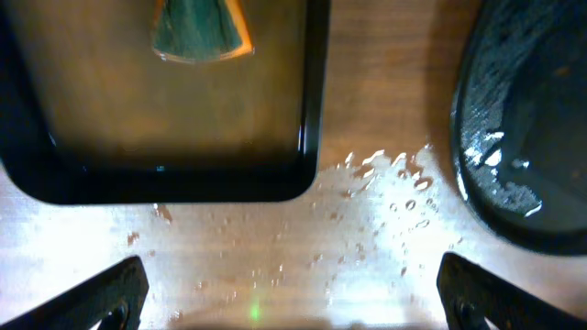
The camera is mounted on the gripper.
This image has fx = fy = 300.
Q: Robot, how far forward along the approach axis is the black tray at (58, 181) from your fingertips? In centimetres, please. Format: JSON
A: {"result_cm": 10.1}
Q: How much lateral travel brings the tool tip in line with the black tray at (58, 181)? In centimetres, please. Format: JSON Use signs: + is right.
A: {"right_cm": -15.8}
